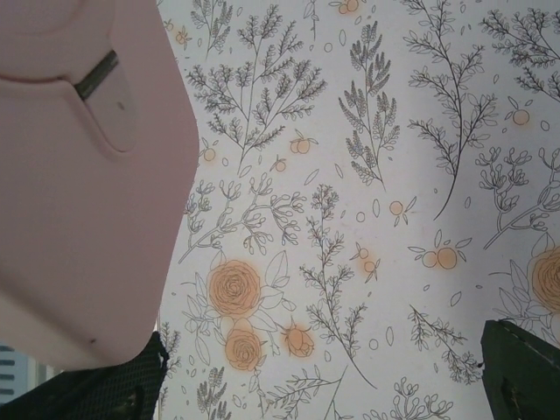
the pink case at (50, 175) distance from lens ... 6.2 cm
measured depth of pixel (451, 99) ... 22.1 cm
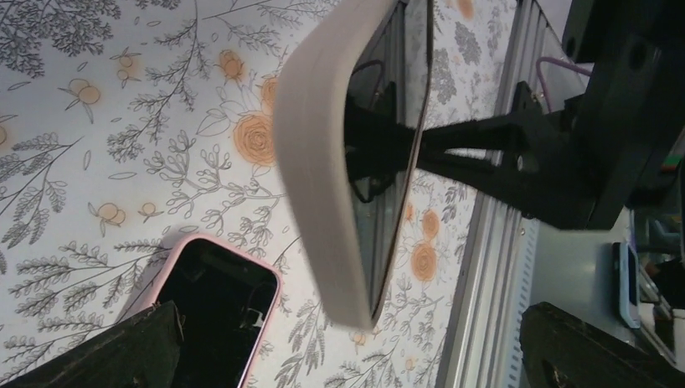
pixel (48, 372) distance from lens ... 6.0 cm
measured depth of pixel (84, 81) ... 19.9 cm
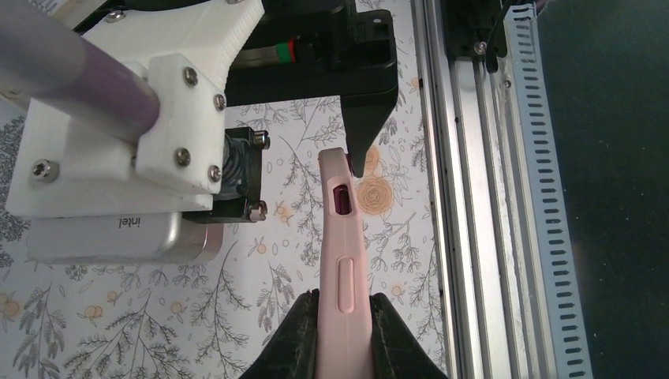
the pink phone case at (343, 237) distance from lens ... 9.7 cm
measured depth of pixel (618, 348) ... 35.2 cm
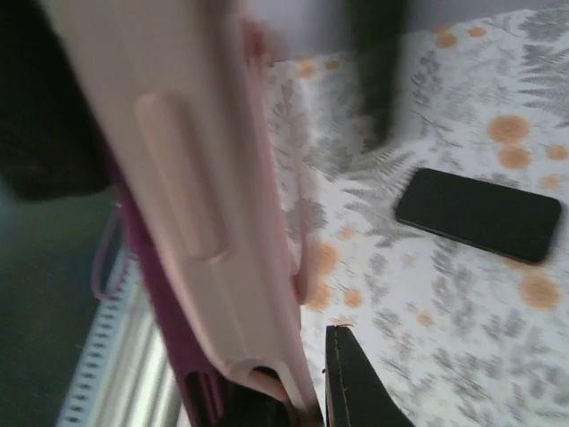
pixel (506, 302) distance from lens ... 31.8 cm
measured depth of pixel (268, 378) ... 6.0 cm
